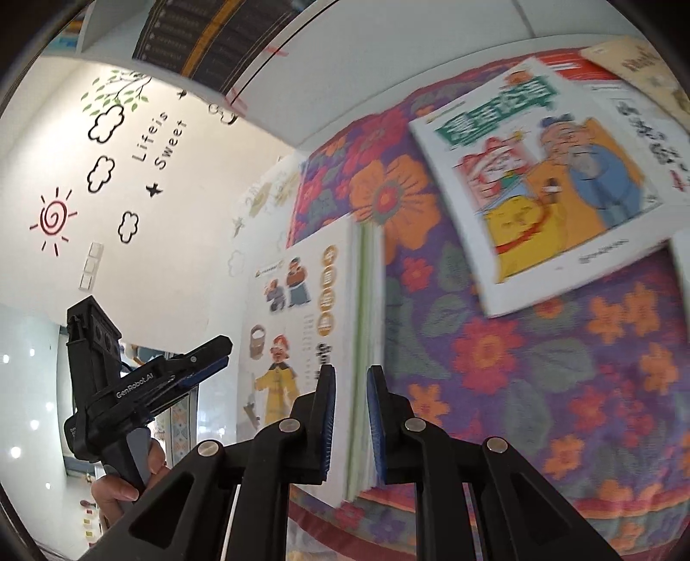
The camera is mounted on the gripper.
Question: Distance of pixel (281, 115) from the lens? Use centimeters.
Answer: 38.7 centimeters.

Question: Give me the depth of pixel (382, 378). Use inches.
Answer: 4.3 inches.

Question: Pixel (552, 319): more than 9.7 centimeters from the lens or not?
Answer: Yes.

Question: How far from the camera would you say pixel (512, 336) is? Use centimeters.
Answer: 14.1 centimeters.

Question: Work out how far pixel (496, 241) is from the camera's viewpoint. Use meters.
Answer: 0.156 meters.

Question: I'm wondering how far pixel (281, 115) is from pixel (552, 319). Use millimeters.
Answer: 507 millimeters.

